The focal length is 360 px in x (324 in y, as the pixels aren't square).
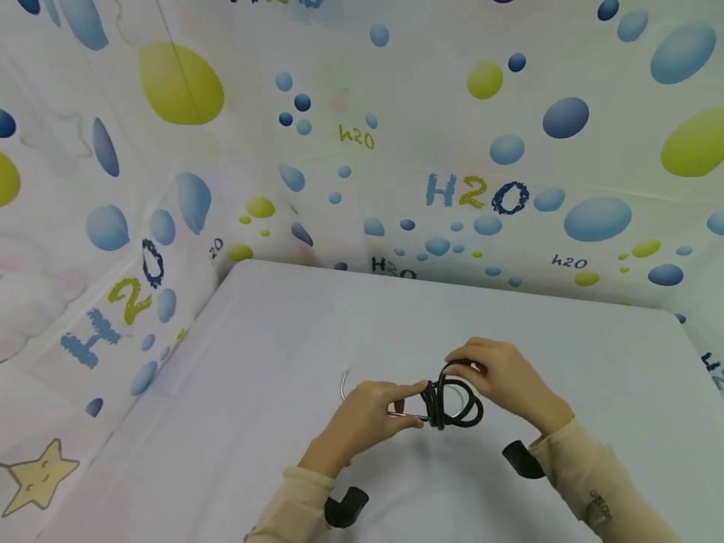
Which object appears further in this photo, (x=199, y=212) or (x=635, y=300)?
(x=635, y=300)

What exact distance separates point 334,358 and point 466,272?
412 mm

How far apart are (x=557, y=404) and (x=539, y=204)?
46.2 centimetres

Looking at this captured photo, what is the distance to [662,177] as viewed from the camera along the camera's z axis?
0.559 metres

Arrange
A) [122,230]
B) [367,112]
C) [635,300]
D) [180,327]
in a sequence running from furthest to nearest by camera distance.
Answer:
1. [635,300]
2. [180,327]
3. [367,112]
4. [122,230]

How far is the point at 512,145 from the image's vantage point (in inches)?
22.97

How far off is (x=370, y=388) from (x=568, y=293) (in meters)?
0.686

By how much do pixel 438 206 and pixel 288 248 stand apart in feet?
1.184

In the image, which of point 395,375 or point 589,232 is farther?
point 589,232

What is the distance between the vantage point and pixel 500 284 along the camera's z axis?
867 mm

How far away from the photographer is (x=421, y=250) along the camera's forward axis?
2.738ft

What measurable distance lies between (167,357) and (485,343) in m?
0.535

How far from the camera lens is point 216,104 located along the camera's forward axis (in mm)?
637

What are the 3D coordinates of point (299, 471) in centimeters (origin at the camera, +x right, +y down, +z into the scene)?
(-6.1, 22.4, 38.0)

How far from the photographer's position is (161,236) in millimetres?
604

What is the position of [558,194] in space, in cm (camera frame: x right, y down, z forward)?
(37.4, -16.4, 64.0)

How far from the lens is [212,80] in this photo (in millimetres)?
607

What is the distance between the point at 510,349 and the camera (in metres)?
0.371

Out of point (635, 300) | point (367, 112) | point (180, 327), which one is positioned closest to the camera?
point (367, 112)

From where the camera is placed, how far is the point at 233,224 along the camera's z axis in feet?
2.705

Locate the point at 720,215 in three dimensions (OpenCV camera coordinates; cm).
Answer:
(67.7, -11.8, 58.9)

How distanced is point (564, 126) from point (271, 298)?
0.626 m

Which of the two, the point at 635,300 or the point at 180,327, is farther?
the point at 635,300
